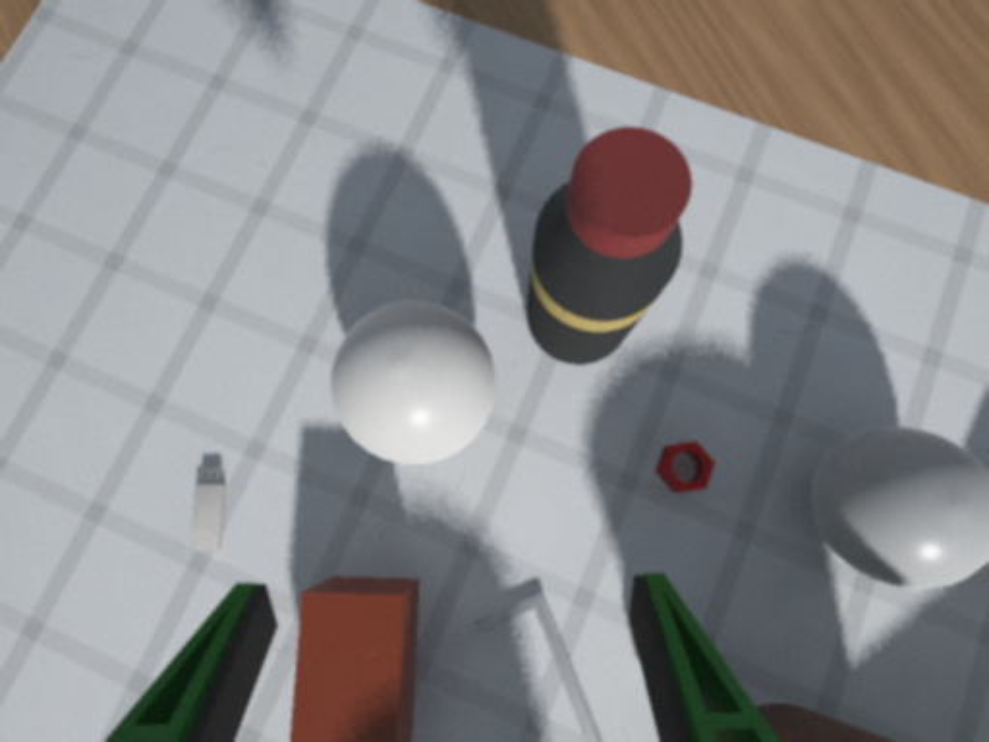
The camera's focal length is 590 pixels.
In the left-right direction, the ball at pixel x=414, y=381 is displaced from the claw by 1.7 cm to the left.
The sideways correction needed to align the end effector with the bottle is 3.8 cm to the right.
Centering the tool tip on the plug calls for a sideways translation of 10.8 cm to the left.
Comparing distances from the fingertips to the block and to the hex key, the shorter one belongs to the block.
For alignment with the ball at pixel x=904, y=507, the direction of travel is right.
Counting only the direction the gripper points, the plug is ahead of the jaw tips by 10.8 cm.
